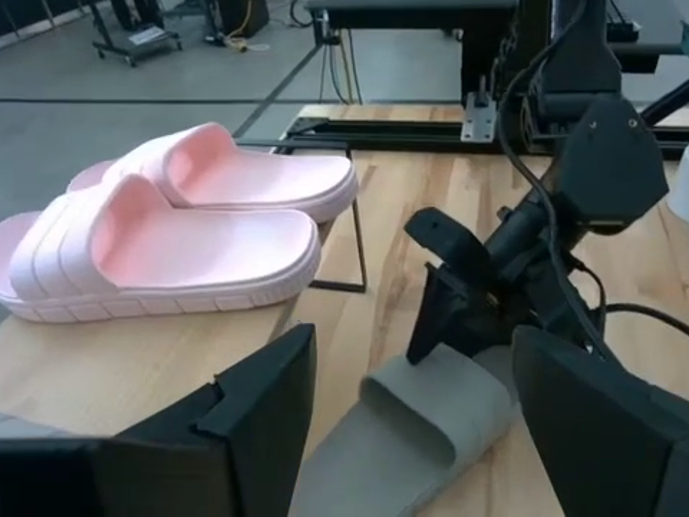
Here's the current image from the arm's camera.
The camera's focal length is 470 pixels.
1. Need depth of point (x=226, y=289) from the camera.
about 12.1 inches
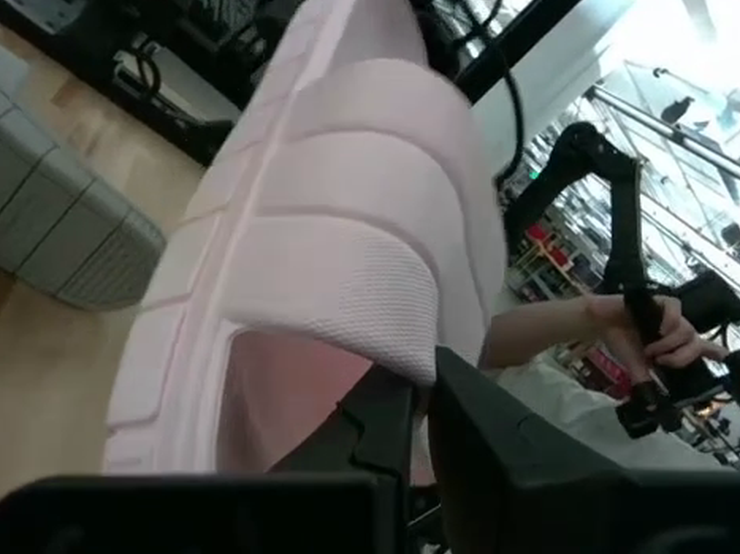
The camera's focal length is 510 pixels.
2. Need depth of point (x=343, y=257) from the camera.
about 4.0 inches
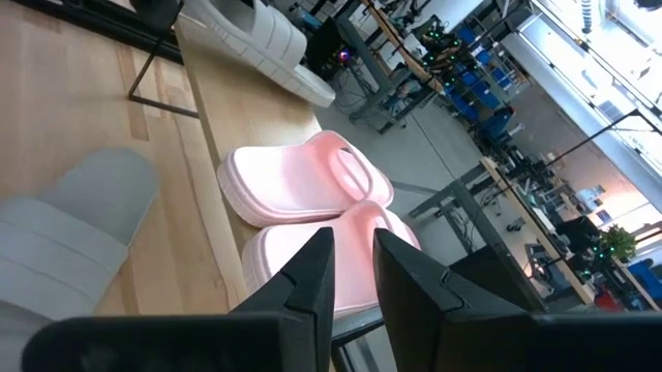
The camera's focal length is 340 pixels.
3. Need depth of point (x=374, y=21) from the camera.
about 139.7 inches
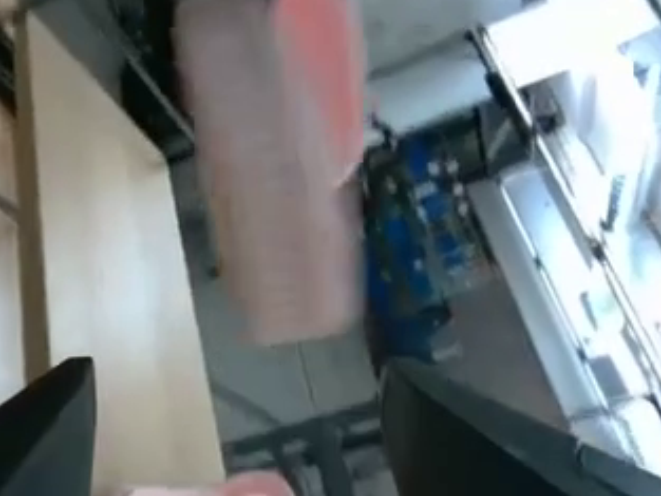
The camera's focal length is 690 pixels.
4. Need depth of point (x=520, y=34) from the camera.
about 187.7 inches
